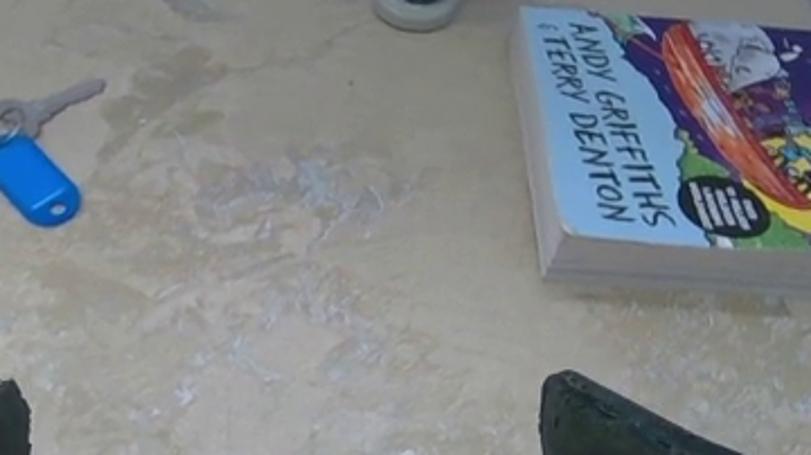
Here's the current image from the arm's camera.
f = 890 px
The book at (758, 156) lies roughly 10 in from the fingertips.
